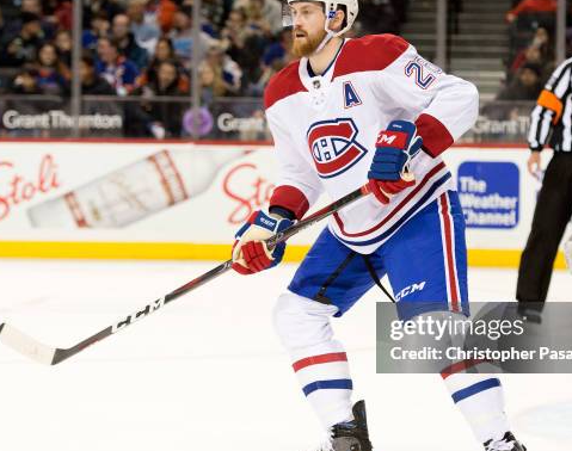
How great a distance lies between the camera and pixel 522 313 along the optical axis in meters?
11.3

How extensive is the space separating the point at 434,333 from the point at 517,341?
15.6ft

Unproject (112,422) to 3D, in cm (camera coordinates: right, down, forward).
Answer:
(-46, 53, 772)

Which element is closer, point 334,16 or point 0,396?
point 334,16

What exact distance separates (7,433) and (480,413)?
1.99m

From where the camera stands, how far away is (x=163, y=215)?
1641 cm

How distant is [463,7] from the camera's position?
17.6 meters

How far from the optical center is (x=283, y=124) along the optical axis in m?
6.47

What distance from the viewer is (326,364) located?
629 centimetres

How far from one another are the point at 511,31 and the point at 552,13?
600 mm

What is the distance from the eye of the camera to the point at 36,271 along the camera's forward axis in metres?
15.2

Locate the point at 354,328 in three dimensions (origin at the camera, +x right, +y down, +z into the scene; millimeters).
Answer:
(267, 405, 11277)

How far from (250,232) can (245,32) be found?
447 inches

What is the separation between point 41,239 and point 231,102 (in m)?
1.37

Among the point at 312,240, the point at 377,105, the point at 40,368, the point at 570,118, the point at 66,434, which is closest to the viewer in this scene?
the point at 377,105

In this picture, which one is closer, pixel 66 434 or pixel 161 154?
pixel 66 434

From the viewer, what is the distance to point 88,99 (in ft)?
55.4

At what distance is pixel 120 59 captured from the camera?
58.2 ft

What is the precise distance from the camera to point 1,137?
16580 millimetres

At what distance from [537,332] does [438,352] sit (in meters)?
5.11

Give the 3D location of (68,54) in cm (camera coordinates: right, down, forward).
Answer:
(-133, -105, 1756)

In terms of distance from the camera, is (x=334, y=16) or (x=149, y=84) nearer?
(x=334, y=16)

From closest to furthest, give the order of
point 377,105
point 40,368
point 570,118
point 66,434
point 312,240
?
point 377,105 < point 66,434 < point 40,368 < point 570,118 < point 312,240
